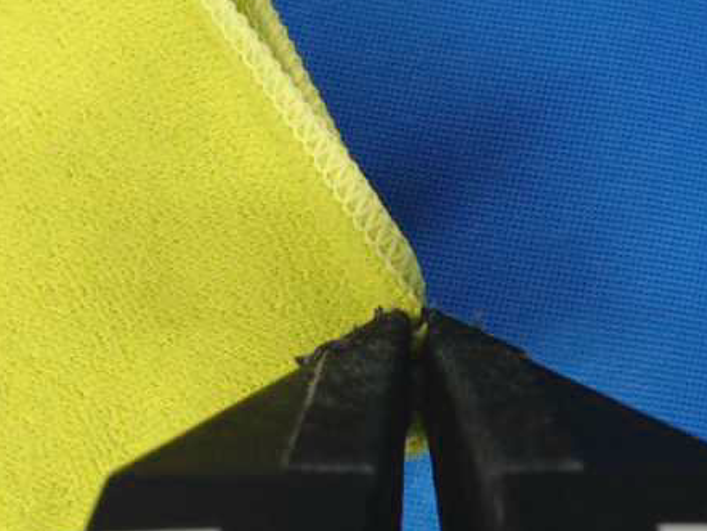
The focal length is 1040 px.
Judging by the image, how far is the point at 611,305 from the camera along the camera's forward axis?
23.1 centimetres

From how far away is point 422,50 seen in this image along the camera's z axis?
23.7cm

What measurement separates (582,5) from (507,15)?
0.059 feet

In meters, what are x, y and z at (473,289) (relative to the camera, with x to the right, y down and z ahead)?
(0.027, 0.005, 0.229)

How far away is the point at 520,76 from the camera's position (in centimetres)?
23.7

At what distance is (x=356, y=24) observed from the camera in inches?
9.34

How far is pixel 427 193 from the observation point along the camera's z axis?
232mm

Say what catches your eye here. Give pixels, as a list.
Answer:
- towel (87, 220)

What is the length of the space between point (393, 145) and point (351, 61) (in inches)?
0.84

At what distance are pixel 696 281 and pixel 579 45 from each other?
0.060 metres

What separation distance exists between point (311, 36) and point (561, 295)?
0.265ft

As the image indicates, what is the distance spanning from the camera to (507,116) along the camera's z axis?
0.772 feet

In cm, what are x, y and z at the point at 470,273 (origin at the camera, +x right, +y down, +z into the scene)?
(2.6, 0.2, 23.0)

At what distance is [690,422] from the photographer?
229mm

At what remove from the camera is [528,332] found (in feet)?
0.750
